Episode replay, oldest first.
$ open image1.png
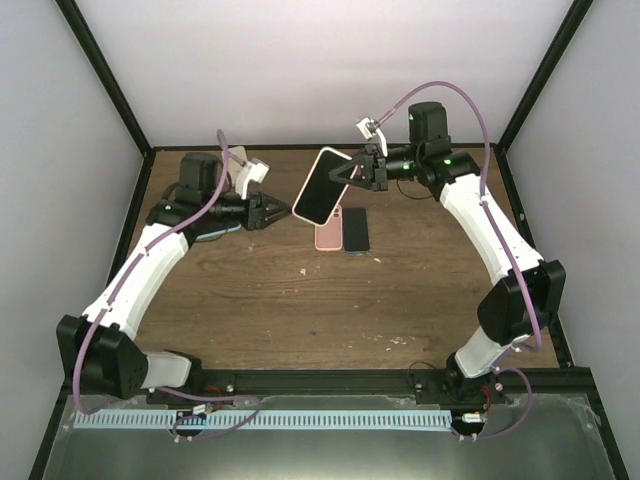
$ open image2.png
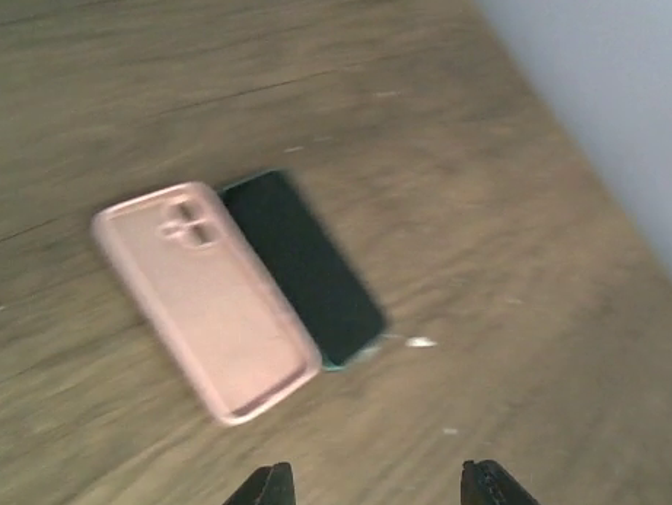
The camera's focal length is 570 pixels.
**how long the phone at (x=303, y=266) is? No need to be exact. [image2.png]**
I'd say 15 centimetres.

